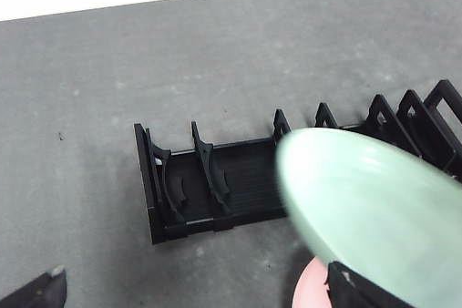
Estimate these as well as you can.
fingers to the green plate near (383, 222) forward along the gripper's axis (metres)	0.19
the rack near (210, 178) forward distance from tips along the gripper's pointing direction (metres)	0.37
the rack near (210, 178) left/right of gripper	right
